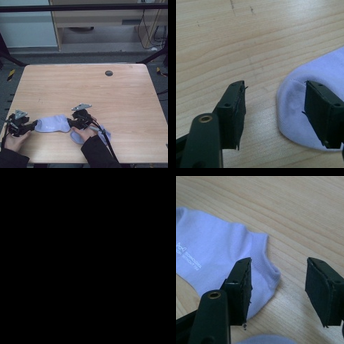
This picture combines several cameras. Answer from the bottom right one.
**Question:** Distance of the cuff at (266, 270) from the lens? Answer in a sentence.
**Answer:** The cuff at (266, 270) sits about 5.5 in away.

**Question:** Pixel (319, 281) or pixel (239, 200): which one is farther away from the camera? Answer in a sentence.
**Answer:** That's pixel (239, 200).

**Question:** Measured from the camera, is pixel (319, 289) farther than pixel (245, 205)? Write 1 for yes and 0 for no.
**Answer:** 0

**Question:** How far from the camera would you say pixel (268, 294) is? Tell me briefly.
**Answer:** Depth: 5.2 in.

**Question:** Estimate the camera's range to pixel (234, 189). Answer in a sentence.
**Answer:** It's 8.8 in away.

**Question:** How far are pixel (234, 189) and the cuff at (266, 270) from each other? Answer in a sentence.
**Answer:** They're about 5.8 in apart.

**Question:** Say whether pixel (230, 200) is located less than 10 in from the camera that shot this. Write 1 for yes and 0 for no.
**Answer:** 1

